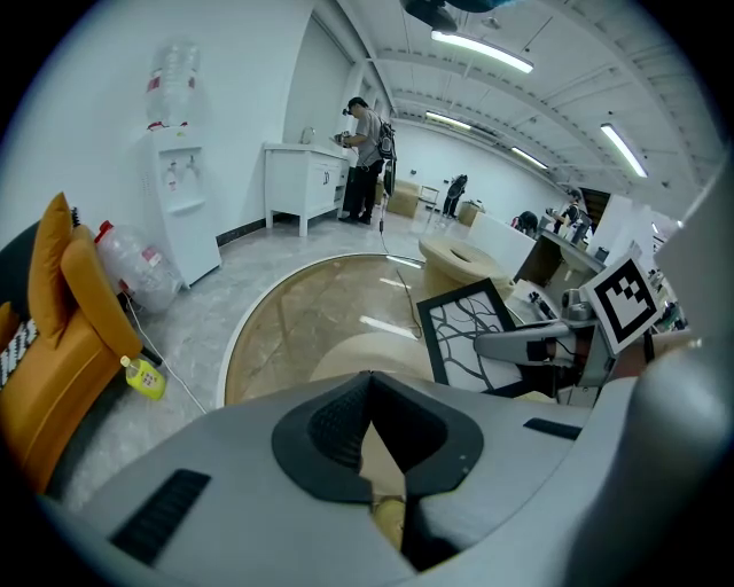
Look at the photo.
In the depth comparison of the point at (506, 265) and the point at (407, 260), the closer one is the point at (407, 260).
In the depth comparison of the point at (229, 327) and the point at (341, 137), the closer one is the point at (229, 327).
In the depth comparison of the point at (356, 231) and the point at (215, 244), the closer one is the point at (215, 244).
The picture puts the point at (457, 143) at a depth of 3.63 m.
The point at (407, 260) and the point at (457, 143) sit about 5.51 m from each other.
